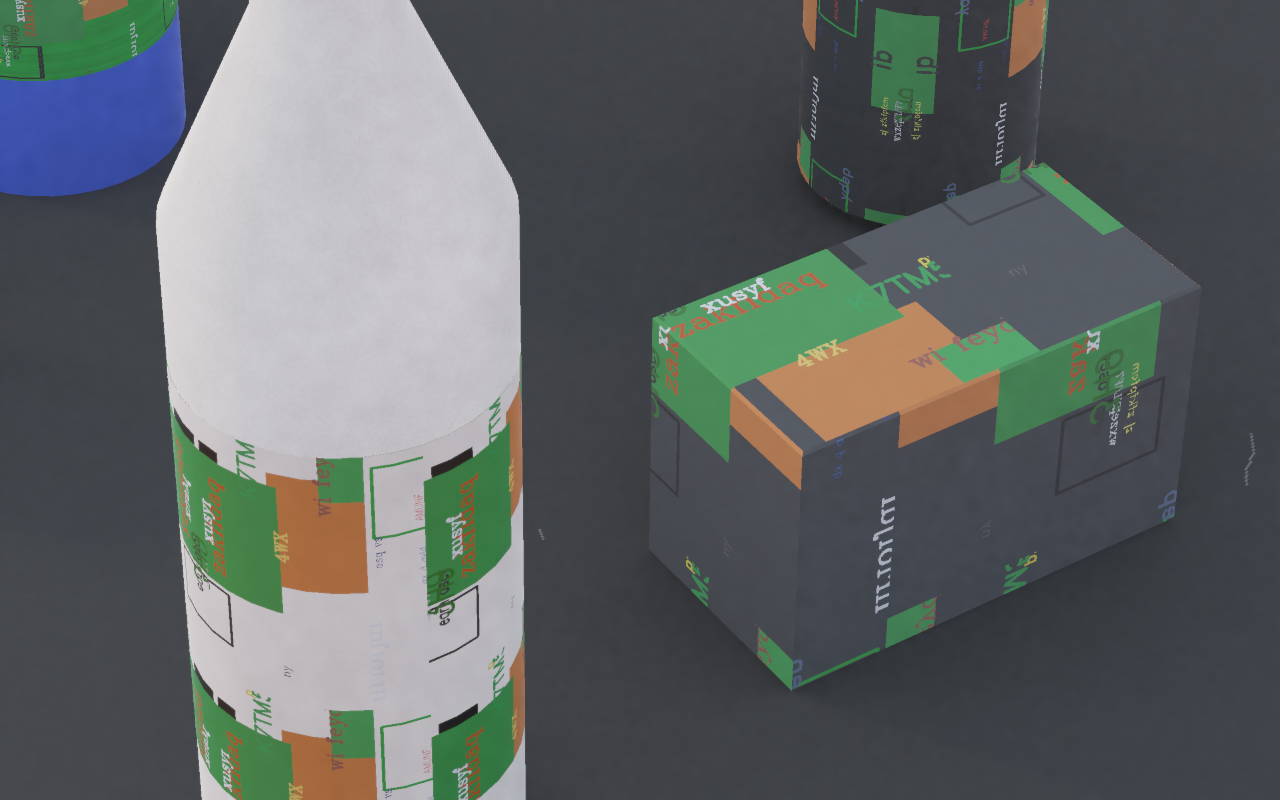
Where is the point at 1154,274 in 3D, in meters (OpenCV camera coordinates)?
(0.129, -0.031, 1.023)

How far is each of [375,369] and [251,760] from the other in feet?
0.40

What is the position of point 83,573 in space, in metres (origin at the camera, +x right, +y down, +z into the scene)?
(-0.143, 0.044, 1.047)

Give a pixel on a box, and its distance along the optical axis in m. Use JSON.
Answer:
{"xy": [918, 420], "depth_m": 0.985}

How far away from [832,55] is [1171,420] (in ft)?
0.52

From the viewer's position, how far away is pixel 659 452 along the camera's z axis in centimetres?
103.1

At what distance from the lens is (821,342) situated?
1000 mm

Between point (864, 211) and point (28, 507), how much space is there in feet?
0.83

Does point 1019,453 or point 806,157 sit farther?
point 806,157

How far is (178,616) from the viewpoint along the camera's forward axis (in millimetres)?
1035

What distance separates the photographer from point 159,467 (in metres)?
1.08

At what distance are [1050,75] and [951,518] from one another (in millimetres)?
254

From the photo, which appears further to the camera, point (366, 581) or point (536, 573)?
point (536, 573)

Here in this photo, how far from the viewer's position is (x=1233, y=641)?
3.383ft

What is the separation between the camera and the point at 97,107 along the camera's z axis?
116.1cm

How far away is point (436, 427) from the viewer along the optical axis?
852 millimetres

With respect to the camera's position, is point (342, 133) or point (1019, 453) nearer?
point (342, 133)

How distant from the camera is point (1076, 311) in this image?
1.01m
